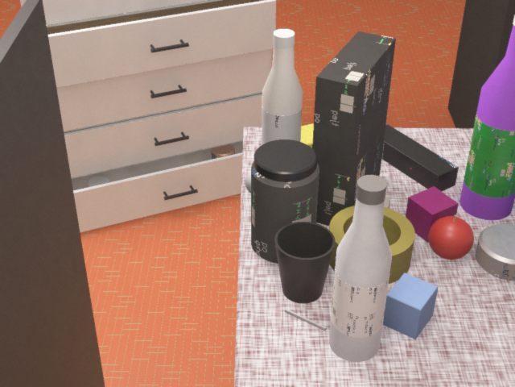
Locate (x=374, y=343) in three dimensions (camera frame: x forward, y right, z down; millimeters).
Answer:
(887, 135, 173)

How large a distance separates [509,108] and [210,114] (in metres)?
1.366

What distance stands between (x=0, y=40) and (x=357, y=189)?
0.579m

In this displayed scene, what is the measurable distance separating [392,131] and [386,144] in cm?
4.0

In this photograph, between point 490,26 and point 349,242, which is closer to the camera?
point 349,242

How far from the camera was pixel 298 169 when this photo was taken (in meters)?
0.953

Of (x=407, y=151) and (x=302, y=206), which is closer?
(x=302, y=206)

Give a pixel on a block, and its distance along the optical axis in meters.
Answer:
(409, 305), 0.901 meters

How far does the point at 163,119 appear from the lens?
7.327 feet

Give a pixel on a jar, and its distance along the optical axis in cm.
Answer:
(282, 191), 95.9 cm

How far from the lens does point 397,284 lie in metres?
0.930

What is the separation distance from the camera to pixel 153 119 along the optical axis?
2.219 m

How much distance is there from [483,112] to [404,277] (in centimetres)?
26.6

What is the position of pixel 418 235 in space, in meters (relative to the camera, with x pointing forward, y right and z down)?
(1.086, 0.226, 0.059)

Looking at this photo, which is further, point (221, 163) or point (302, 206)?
point (221, 163)

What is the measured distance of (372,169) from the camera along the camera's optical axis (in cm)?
115.6

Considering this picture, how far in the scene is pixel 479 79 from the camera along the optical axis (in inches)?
97.77

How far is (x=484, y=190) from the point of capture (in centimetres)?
109.1

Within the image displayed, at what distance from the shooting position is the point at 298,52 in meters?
3.286
